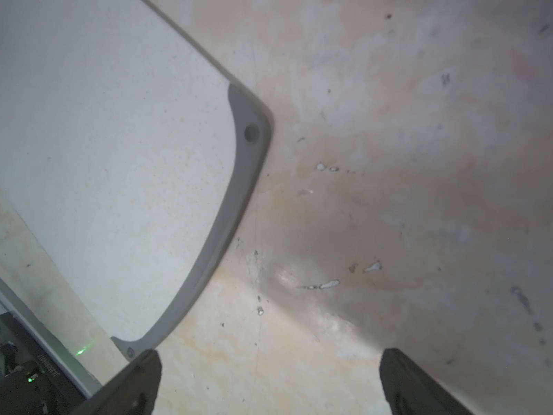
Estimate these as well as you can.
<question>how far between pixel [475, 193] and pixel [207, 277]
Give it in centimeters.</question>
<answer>That's roughly 12.8 cm.</answer>
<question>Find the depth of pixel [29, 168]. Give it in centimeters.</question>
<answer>Around 19.5 cm.</answer>
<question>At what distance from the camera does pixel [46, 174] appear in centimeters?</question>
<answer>Around 18.6 cm.</answer>
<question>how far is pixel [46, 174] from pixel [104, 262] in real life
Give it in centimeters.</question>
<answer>My estimate is 8.9 cm.</answer>
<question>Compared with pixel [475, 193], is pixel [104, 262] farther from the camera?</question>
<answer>yes</answer>
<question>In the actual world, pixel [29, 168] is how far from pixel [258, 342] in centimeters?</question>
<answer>23.8 cm</answer>
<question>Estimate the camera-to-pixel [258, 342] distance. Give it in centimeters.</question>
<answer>Pixel [258, 342] sits about 12.6 cm away.</answer>
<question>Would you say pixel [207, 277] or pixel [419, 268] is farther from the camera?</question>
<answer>My answer is pixel [207, 277].</answer>
